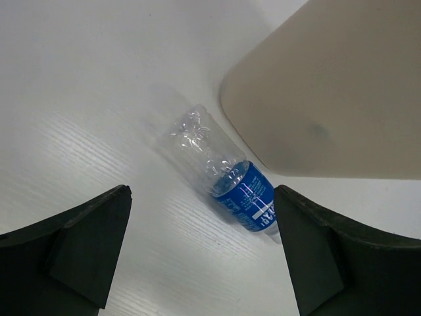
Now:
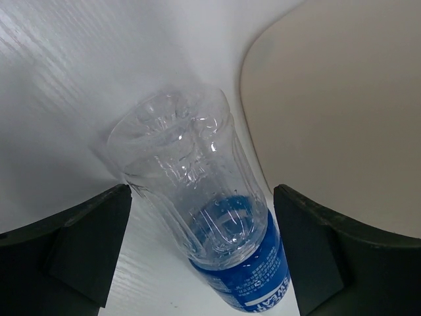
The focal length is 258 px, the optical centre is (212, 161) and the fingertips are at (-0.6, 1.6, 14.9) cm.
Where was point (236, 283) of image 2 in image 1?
[240, 199]
